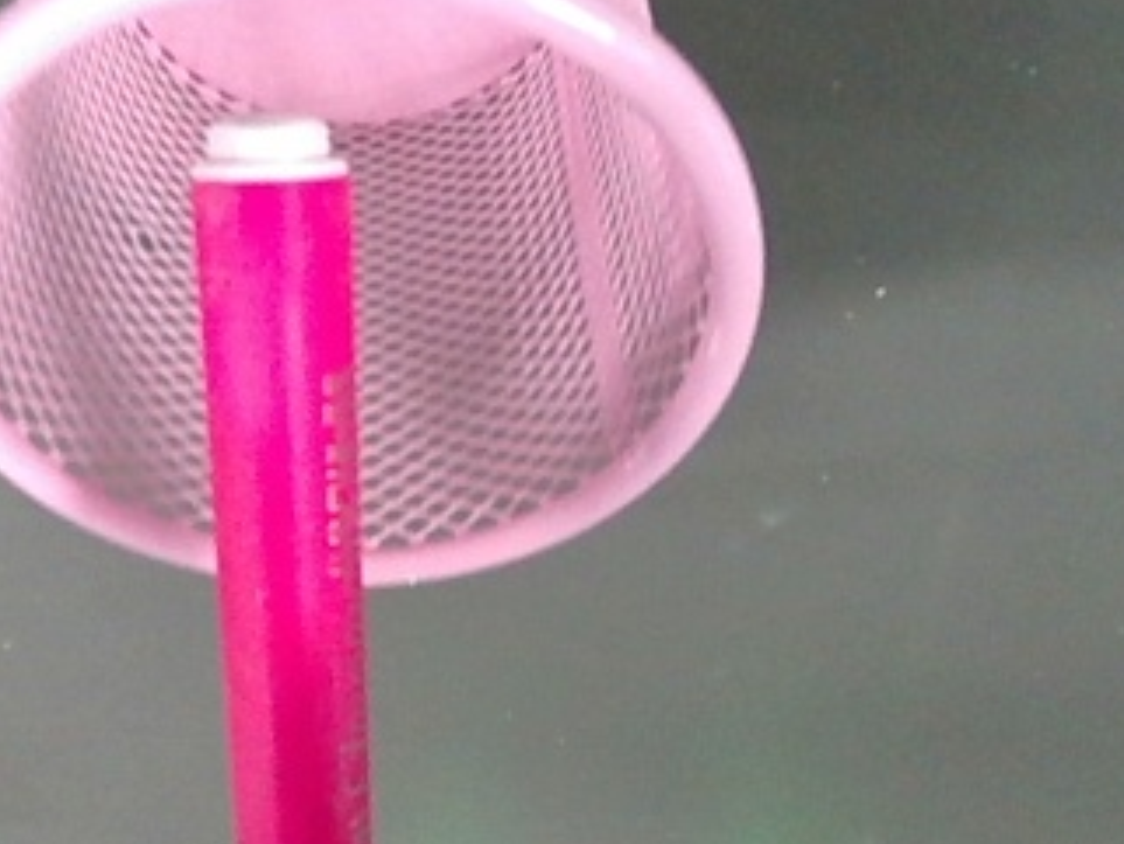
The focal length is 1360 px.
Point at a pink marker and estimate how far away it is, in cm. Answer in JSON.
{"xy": [271, 194], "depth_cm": 11.6}
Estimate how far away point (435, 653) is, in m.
0.364
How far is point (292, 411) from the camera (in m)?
0.124
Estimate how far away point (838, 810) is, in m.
0.434
